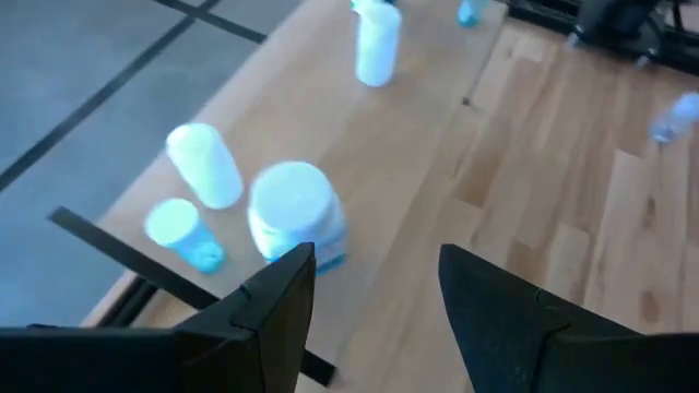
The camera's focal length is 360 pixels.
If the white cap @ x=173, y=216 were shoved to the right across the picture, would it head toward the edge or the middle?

the middle

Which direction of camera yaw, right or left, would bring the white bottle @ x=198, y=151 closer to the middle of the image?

left

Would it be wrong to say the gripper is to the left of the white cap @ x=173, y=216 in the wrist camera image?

yes

